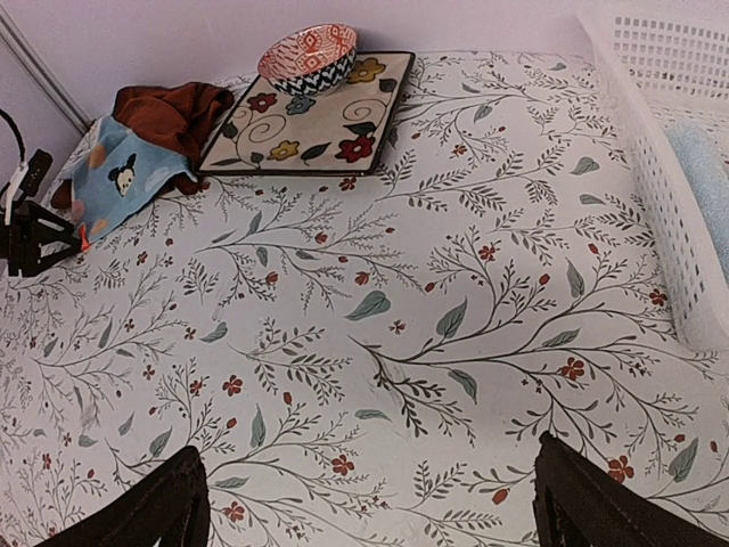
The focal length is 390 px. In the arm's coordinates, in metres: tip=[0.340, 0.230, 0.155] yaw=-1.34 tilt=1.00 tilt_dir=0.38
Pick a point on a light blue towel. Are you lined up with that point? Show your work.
Light blue towel: pixel (695, 148)
Spot straight below the gripper: (424, 474)
Error right in the picture ≈ 0.228 m
Error up in the picture ≈ 0.174 m
Picture right, in the arm's axes = (cos(yaw), sin(yaw)) = (cos(-1.34), sin(-1.34)) = (0.229, -0.973)
Picture up, in the arm's axes = (-sin(yaw), cos(yaw)) = (0.973, 0.229)
Move = error right × picture right + error up × picture up = 0.228 × (0.229, -0.973) + 0.174 × (0.973, 0.229) = (0.222, -0.182) m
Target = tip + move = (0.340, 0.230) + (0.222, -0.182) = (0.562, 0.048) m
Length of the move = √(0.222² + (-0.182)²) = 0.287 m
Lined up (within 0.02 m)? 0.287 ≥ 0.02, so no
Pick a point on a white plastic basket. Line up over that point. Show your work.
White plastic basket: pixel (662, 62)
Spot straight below the gripper: (424, 474)
Error right in the picture ≈ 0.297 m
Error up in the picture ≈ 0.324 m
Picture right, in the arm's axes = (cos(yaw), sin(yaw)) = (cos(-1.34), sin(-1.34)) = (0.229, -0.973)
Picture up, in the arm's axes = (-sin(yaw), cos(yaw)) = (0.973, 0.229)
Move = error right × picture right + error up × picture up = 0.297 × (0.229, -0.973) + 0.324 × (0.973, 0.229) = (0.383, -0.215) m
Target = tip + move = (0.340, 0.230) + (0.383, -0.215) = (0.723, 0.015) m
Length of the move = √(0.383² + (-0.215)²) = 0.439 m
Lined up before the move (within 0.02 m)? 0.439 ≥ 0.02, so no
